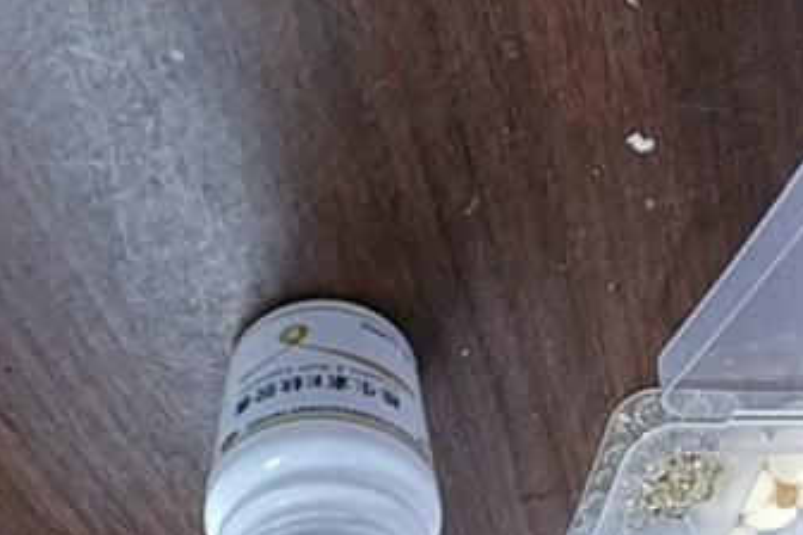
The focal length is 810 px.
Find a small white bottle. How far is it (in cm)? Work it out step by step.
Pixel: (323, 457)
Opposite edges: (204, 514), (443, 514)
Span in pixels = 443 − 204 = 239 px
Physical span ≈ 3.2 cm
Depth = focal length × physical span ÷ span in pixels = 810 × 3.2 ÷ 239 = 10.8 cm
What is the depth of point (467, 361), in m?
0.143
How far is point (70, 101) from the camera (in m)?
0.124
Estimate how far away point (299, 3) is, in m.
0.117
